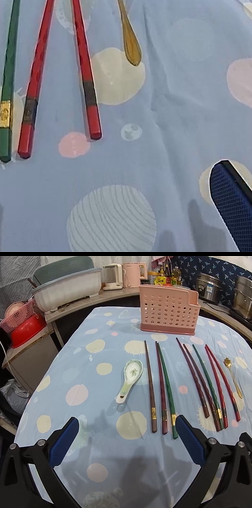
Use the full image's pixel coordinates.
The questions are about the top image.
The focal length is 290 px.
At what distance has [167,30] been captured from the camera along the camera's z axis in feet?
0.73

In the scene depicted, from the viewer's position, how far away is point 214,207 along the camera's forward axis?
0.16 m

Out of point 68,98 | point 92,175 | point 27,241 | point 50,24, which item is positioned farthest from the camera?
point 50,24

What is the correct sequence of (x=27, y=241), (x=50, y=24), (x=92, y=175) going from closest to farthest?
(x=27, y=241)
(x=92, y=175)
(x=50, y=24)

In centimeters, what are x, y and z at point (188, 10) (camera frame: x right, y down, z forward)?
(5.6, -9.7, 23.4)

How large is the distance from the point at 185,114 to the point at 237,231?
0.10m

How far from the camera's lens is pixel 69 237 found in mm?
147

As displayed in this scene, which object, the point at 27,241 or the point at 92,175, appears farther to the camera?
the point at 92,175

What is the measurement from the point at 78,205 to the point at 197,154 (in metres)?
0.08

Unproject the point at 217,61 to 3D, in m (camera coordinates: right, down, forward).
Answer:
(0.070, -0.047, 0.212)

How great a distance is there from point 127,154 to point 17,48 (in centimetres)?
11.8

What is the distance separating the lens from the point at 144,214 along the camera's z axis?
0.511 feet

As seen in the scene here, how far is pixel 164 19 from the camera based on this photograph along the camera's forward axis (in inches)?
8.99

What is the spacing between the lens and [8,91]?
0.19m

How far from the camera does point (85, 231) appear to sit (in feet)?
0.49

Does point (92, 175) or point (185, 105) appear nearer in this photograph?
point (92, 175)

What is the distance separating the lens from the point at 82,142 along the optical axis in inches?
6.95

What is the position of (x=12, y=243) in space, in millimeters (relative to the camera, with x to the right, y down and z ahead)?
(-59, 66, 142)

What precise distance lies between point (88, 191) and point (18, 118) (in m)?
0.07

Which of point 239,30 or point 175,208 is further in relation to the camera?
point 239,30

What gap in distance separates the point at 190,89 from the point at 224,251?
109 mm

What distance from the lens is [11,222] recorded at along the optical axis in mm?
148

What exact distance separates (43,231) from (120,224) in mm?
42
